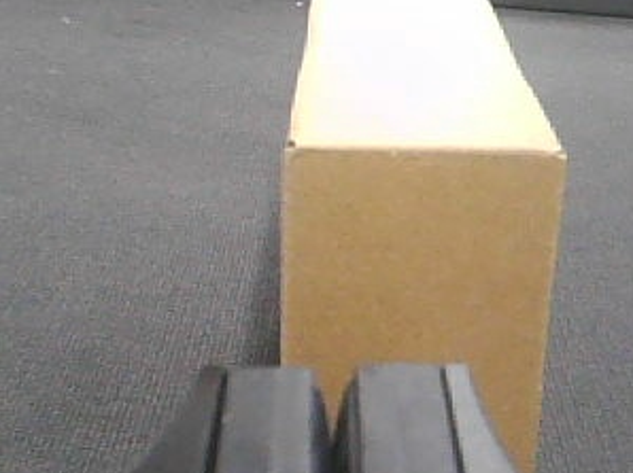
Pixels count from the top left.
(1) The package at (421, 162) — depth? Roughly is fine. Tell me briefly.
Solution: It's roughly 21 cm from the lens.
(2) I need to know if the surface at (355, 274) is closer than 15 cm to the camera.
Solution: nope
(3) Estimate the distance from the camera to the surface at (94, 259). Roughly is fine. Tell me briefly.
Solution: It's 46 cm away.
